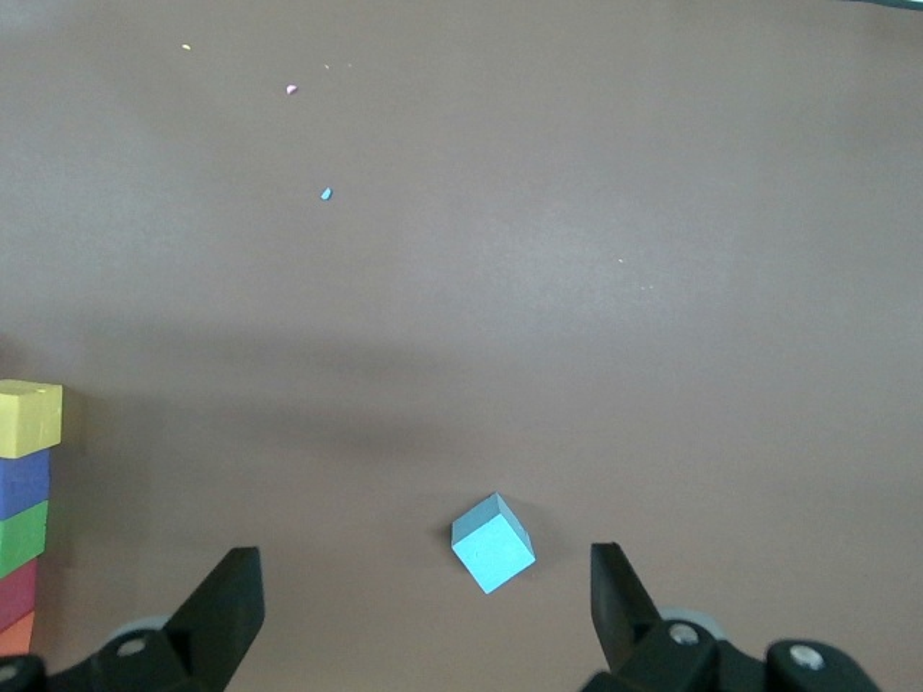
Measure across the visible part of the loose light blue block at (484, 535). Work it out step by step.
Physical span ~ 8.0 cm
Endpoints: (467, 510), (514, 576)
Span in the image = sqrt((514 - 467)**2 + (576 - 510)**2) = 81 px
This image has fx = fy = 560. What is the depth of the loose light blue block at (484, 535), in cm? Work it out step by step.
Distance from the camera = focal length * physical span / span in the image = 560 * 8.0 / 81 = 55.3 cm
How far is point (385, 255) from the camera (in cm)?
56.7
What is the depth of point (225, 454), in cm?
58.6
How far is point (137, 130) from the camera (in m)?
0.56
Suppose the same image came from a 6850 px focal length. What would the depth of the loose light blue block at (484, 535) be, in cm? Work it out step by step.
Distance from the camera = focal length * physical span / span in the image = 6850 * 8.0 / 81 = 676.5 cm
